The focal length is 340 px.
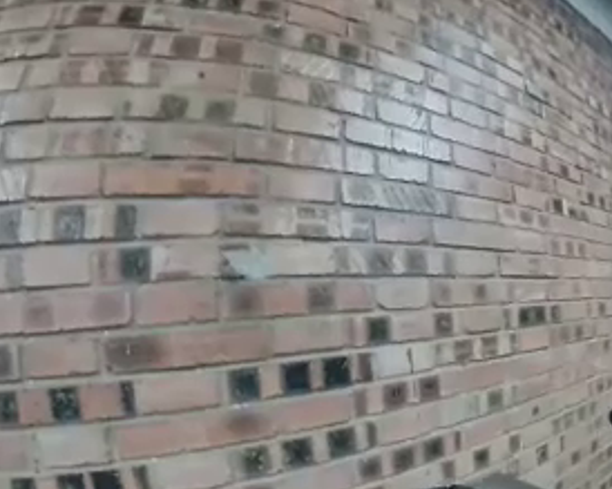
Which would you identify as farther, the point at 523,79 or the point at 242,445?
the point at 523,79

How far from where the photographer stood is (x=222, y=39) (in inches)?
24.12

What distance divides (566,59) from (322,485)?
58.26 inches

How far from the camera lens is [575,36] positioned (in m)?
0.996

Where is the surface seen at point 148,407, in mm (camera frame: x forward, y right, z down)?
(468, -238, 215)

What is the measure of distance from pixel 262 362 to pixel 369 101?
0.513 meters

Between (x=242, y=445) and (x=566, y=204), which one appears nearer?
(x=242, y=445)

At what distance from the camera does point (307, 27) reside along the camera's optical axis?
65.8cm

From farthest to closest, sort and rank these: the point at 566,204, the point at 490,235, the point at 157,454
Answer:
the point at 566,204
the point at 490,235
the point at 157,454

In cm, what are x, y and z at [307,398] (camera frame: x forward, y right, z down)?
(51.3, -1.0, 23.9)

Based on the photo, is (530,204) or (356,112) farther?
(530,204)

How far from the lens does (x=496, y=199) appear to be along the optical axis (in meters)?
0.693

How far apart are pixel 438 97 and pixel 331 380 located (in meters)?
0.636

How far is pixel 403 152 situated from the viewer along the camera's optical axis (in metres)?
0.652

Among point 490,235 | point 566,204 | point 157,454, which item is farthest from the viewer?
point 566,204

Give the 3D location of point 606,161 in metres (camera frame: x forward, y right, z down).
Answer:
(0.883, 1.020, -0.361)

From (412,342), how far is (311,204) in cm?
30.0

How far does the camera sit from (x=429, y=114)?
691 millimetres

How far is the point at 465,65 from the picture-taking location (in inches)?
29.71

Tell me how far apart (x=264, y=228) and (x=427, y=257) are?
0.299 metres

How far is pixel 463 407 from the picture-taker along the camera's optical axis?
56.4cm

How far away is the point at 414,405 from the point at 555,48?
127.2cm

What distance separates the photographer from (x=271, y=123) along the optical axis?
600mm
